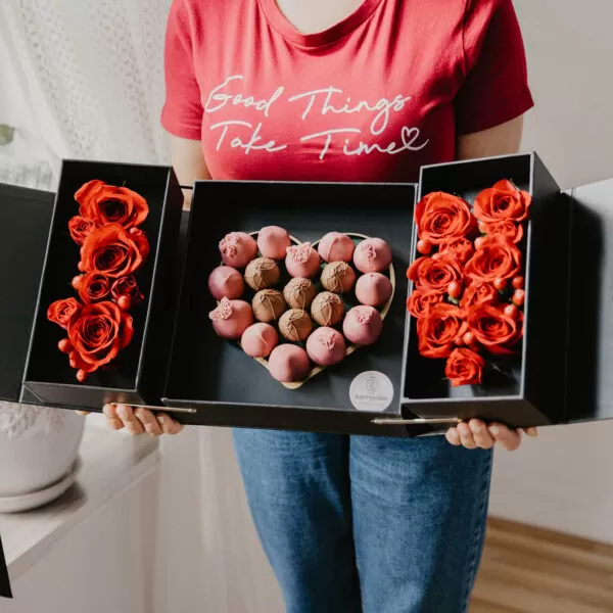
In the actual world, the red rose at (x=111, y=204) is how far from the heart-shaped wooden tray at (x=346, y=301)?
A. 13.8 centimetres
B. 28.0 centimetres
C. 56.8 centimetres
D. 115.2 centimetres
B. 28.0 centimetres
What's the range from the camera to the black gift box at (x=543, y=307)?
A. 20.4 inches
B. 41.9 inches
B. 41.9 inches
